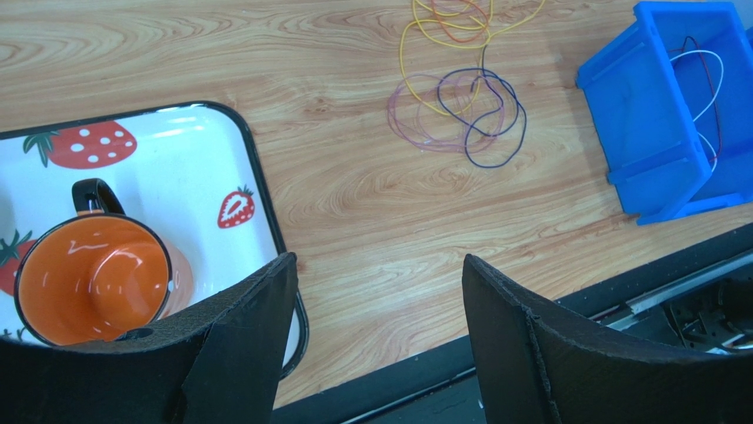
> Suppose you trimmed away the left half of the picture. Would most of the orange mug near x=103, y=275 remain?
No.
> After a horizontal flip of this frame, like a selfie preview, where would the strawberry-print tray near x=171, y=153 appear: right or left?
Right.
